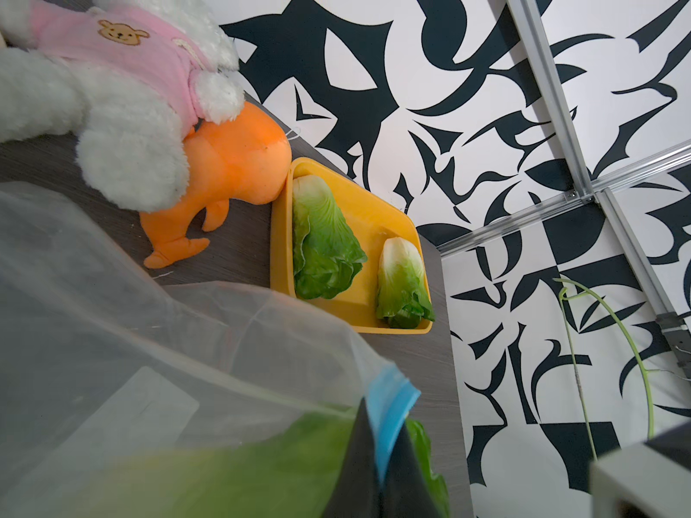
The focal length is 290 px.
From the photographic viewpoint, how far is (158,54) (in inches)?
11.49

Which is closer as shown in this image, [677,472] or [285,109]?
[677,472]

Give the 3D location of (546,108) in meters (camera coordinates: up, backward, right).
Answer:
(0.270, -0.508, 0.384)

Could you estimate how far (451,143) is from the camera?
58.8 centimetres

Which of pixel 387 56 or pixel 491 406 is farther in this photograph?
pixel 491 406

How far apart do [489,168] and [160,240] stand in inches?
25.23

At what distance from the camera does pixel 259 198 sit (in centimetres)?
39.0

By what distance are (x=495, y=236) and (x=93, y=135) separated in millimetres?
858

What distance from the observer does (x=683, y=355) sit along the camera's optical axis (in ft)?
1.503

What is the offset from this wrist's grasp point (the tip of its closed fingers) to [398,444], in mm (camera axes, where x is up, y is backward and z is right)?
(4, 24, 3)

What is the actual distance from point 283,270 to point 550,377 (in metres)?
0.642

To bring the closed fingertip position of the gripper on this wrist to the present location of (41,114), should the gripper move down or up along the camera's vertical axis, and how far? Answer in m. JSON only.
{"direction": "up", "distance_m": 0.150}

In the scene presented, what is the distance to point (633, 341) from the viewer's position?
1.733 ft

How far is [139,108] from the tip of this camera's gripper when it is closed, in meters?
0.300

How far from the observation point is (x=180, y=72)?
30.4cm

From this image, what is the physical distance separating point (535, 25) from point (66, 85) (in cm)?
54.4

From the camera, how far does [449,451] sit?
0.612m

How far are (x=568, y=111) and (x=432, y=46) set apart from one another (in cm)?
27.6

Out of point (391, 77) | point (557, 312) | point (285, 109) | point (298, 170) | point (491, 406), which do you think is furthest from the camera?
point (491, 406)

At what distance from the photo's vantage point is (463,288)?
84.4 cm

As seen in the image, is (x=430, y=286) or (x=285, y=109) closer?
(x=285, y=109)

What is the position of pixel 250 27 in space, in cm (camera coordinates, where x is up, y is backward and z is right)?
(32.0, -43.3, -13.7)

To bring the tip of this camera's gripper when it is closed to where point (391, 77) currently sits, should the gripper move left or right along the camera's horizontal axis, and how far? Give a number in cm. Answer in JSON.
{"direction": "right", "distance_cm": 7.0}

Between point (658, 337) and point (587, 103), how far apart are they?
44.2 cm

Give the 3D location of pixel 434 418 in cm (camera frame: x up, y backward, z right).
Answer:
(-31.5, -60.8, 19.2)

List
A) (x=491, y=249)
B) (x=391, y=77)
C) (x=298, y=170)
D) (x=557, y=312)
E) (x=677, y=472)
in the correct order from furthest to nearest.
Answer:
(x=491, y=249), (x=557, y=312), (x=391, y=77), (x=298, y=170), (x=677, y=472)

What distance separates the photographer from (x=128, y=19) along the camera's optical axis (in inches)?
11.51
